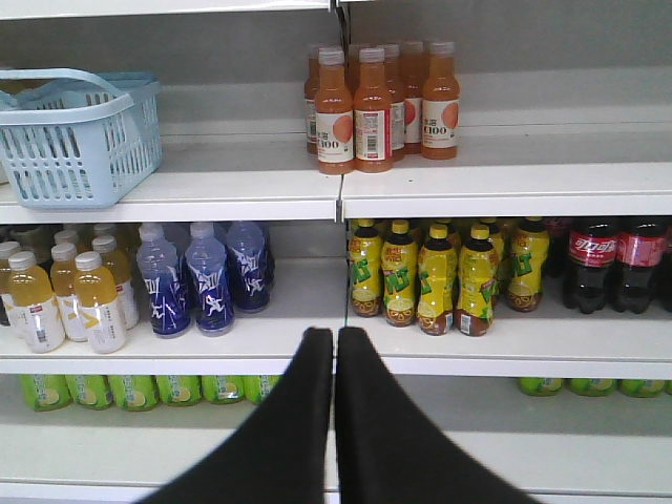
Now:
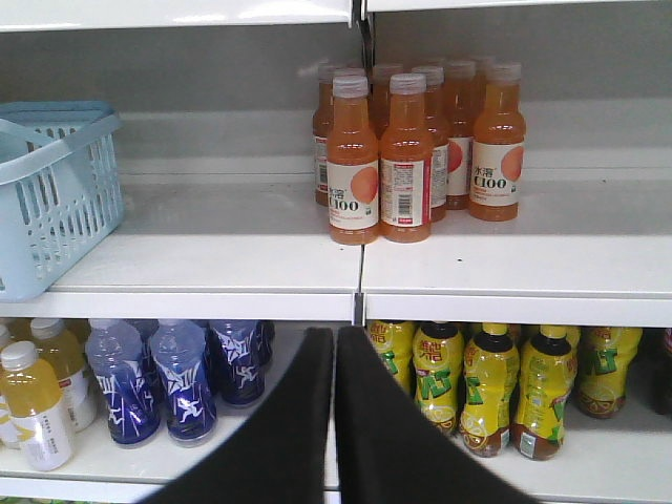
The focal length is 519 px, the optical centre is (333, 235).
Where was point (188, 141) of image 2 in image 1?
[206, 108]
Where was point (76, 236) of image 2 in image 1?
[135, 167]
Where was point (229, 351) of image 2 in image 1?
[242, 265]
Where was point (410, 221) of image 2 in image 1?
[376, 155]
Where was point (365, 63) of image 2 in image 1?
[343, 44]
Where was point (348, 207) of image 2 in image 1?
[331, 145]
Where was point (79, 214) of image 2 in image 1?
[136, 151]
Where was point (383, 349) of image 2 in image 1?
[359, 257]
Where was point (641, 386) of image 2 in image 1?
[557, 291]
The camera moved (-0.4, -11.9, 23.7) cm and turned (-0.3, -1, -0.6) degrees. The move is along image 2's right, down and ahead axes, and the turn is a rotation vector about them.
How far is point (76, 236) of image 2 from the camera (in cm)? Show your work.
In image 1: (135, 167)
Lens distortion: small
Without the rotation = (135, 167) rotated by (0.3, 1, 0.6) degrees = (146, 163)
Parallax in y = 163 - 236 = -73 px
Pixels from centre = 163 - 235 = -72 px
Depth = (focal length × move down - pixels from centre × move ahead) / parallax = (519 × (-11.9) - (-72) × 23.7) / (-73) = (-6176.1 - (-1706.4)) / (-73) = -4469.7 / (-73) = 61.2 cm
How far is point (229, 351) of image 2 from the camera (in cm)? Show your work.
In image 1: (242, 265)
Lens distortion: small
Without the rotation = (242, 265) rotated by (0.3, 1, 0.6) degrees = (251, 261)
Parallax in y = 261 - 351 = -90 px
Pixels from centre = 261 - 235 = 26 px
Depth = (focal length × move down - pixels from centre × move ahead) / parallax = (519 × (-11.9) - 26 × 23.7) / (-90) = (-6176.1 - 616.2) / (-90) = -6792.3 / (-90) = 75.5 cm
